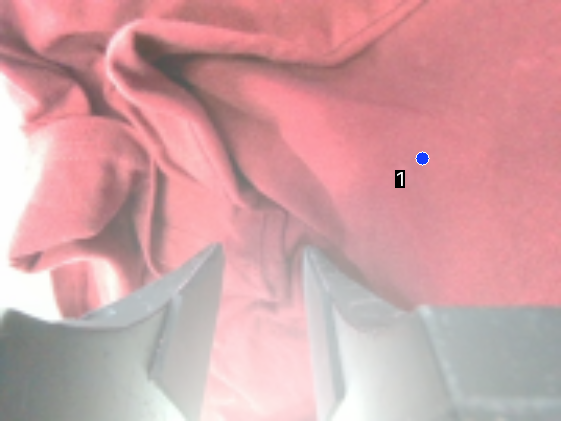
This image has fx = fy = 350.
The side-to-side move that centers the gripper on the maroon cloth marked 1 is five centimetres to the right.
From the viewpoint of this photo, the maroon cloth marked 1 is eleven centimetres away.
